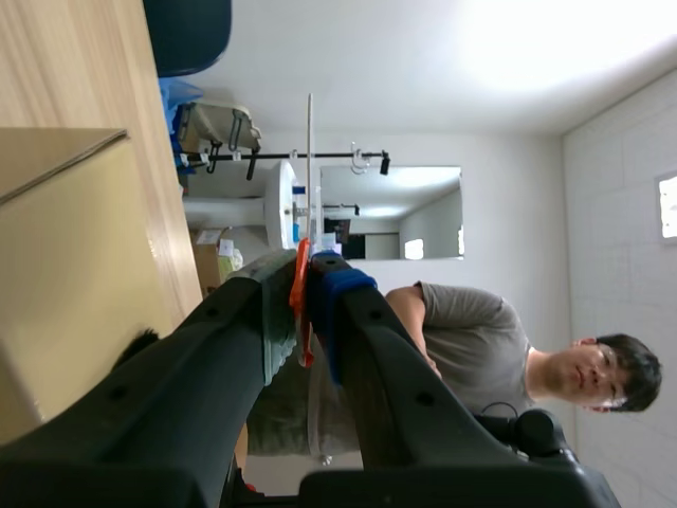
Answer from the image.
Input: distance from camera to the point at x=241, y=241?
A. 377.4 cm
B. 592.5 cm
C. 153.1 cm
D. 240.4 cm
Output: D
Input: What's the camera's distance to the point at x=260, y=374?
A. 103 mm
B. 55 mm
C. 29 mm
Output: A
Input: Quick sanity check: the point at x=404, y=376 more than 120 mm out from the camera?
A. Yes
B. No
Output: B
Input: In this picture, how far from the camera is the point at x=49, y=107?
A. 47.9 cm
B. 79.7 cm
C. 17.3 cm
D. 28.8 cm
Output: D
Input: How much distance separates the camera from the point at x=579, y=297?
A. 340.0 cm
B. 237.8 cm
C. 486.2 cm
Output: B
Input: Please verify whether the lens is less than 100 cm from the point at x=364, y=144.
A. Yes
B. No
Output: B
